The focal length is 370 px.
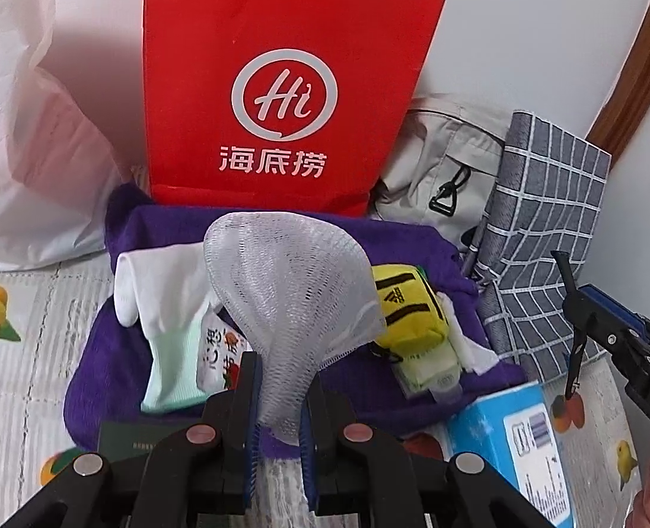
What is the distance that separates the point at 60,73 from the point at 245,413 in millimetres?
404

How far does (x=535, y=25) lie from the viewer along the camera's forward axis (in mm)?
360

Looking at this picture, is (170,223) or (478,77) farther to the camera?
(478,77)

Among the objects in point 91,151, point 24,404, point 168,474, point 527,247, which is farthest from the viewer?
point 527,247

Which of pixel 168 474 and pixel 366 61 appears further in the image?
pixel 366 61

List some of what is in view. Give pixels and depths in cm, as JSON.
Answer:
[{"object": "snack sachet", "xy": [222, 353], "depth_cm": 25.4}, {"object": "dark green book", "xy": [140, 442], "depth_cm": 17.0}, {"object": "yellow pouch", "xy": [407, 315], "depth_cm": 30.5}]

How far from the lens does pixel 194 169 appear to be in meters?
0.31

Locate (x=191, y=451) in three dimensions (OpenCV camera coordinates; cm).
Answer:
(-2.7, 4.0, 6.7)

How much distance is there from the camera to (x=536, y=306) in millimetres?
428

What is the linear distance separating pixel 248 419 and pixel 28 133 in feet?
0.76

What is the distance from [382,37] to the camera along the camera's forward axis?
0.25 m

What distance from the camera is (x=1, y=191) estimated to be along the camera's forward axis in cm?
17.1

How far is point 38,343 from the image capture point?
232mm

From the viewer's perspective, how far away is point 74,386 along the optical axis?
19.5 cm

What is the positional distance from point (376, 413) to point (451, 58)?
0.41m

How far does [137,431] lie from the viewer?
17.4 centimetres

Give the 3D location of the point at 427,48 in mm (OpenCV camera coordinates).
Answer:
(92, -179, 260)

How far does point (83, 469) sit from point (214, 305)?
0.734ft
